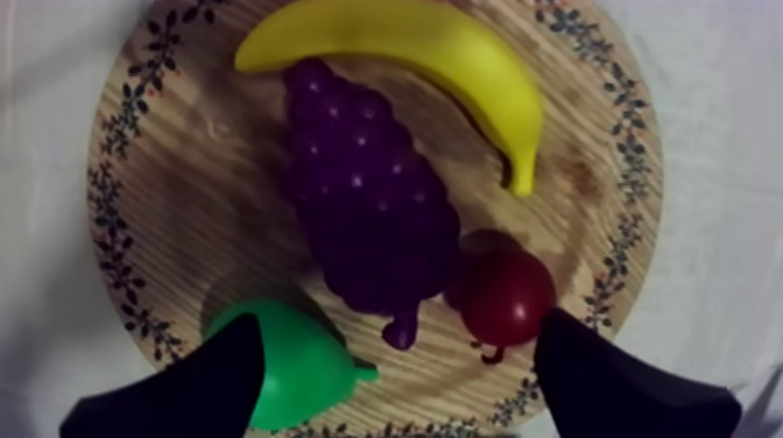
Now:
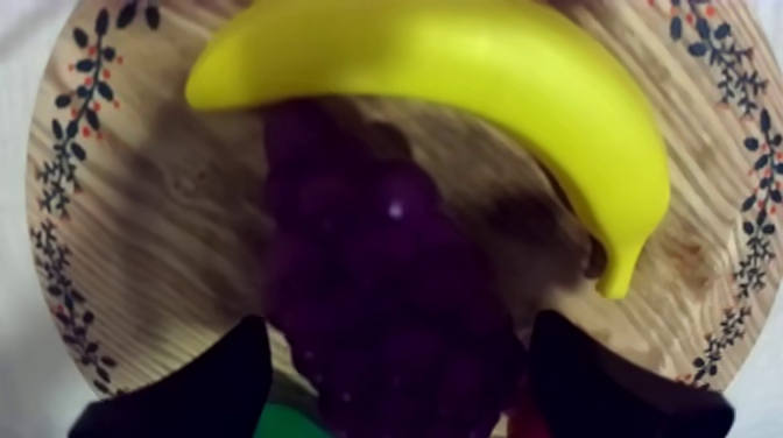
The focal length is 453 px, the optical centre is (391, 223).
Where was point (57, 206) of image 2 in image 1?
[117, 149]
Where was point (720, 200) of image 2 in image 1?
[593, 127]
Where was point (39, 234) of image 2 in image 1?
[96, 173]
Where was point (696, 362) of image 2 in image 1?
[606, 261]
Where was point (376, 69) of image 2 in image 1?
[357, 36]
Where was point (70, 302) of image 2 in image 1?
[113, 230]
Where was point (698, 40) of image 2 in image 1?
[556, 21]
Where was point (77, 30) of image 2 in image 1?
[151, 23]
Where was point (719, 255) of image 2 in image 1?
[601, 169]
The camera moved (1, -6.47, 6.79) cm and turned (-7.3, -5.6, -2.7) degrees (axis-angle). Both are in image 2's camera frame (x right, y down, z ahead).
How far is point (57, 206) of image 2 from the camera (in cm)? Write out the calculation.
Same point in image 1: (117, 149)
Lens distortion: too large to triangulate
Depth ≈ 14.1 cm
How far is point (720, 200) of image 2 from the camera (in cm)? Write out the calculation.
Same point in image 1: (593, 127)
Lens distortion: too large to triangulate
Depth ≈ 13.5 cm
